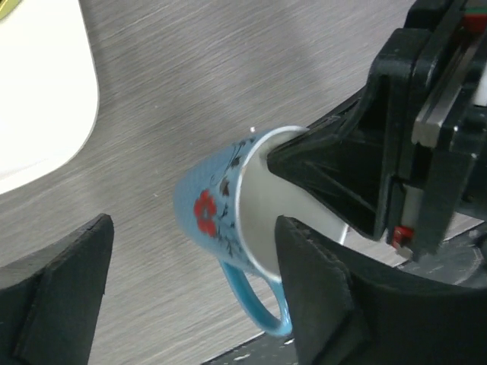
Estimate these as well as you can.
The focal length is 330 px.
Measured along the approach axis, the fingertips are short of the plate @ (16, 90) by 185mm.
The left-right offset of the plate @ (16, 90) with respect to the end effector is 176mm left.
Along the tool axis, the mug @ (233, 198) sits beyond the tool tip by 11mm.
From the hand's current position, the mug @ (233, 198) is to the right.
